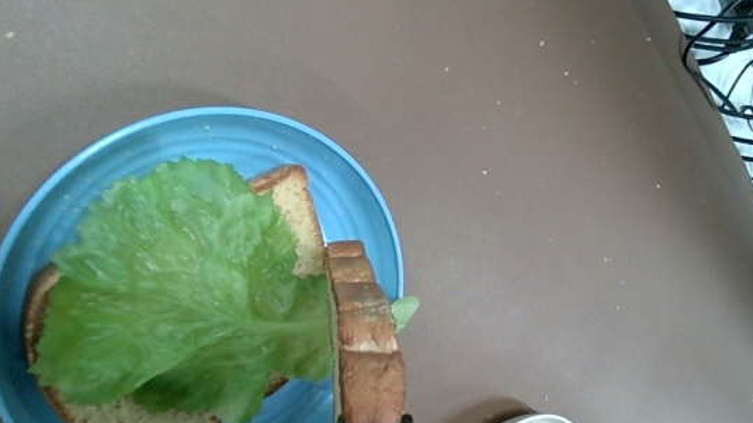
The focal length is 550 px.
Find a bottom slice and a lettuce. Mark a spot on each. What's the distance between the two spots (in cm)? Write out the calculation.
Bottom slice: pixel (108, 420), depth ≈ 24.4 cm
Lettuce: pixel (186, 298), depth ≈ 22.8 cm
Difference across the image ≈ 7.1 cm
Depth difference = 24.4 - 22.8 = 1.6 cm
Straight-line distance = √(difference across the image² + depth difference²) = √(7.1² + 1.6²) = 7.3 cm
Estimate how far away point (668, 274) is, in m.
0.568
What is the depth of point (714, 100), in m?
0.559
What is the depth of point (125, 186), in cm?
22.0
